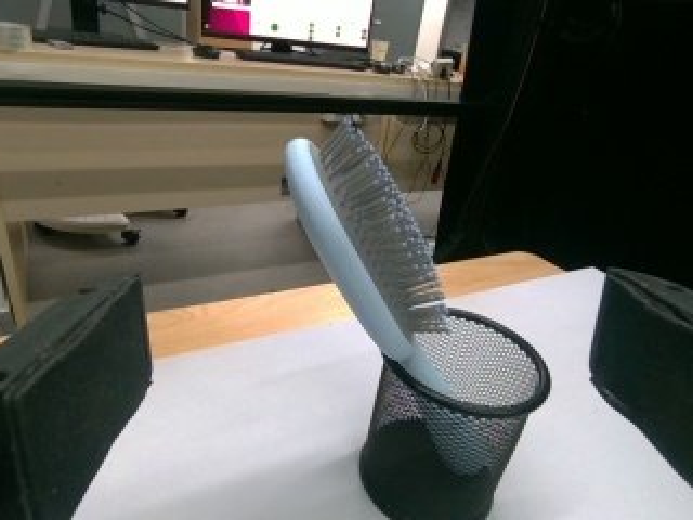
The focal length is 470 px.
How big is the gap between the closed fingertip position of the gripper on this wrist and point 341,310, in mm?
380

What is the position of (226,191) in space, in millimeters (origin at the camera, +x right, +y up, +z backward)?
(-377, 213, -1450)

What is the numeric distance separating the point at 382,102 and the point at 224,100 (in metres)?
0.414

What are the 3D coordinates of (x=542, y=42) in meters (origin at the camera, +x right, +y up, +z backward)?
(0.536, 0.598, -1.313)

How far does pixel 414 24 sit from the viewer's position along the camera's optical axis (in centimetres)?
520.7

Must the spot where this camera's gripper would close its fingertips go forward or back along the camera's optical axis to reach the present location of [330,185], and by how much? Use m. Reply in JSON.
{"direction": "forward", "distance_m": 0.070}

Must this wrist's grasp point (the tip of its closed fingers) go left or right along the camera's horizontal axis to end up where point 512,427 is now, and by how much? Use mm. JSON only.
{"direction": "right", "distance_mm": 77}

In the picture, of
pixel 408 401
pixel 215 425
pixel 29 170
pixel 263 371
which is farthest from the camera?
pixel 29 170

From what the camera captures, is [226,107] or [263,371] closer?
[263,371]

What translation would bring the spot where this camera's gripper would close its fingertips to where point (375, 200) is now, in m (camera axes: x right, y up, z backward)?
(0.008, 0.032, -0.077)

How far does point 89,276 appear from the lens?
156.4 centimetres

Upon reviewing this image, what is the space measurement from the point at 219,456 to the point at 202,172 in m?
1.208

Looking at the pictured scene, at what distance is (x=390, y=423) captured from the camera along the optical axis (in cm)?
25.3

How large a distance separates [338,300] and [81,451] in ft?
1.456

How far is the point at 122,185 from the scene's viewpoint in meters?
1.281

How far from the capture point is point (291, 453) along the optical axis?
29.8cm

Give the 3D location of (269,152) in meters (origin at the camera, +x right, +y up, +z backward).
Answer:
(-0.241, 0.334, -1.451)

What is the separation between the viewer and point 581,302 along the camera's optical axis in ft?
1.779

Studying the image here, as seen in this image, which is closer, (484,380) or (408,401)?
(408,401)

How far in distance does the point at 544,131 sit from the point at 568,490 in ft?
4.411

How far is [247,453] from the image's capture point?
0.962 ft

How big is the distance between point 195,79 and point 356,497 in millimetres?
1182

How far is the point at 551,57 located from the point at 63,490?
154.6 centimetres

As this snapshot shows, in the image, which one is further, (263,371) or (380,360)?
(380,360)

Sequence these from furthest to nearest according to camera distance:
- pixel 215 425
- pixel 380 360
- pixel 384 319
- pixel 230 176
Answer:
pixel 230 176 → pixel 380 360 → pixel 215 425 → pixel 384 319

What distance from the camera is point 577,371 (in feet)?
1.382

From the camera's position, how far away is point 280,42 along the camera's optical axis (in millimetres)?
1618
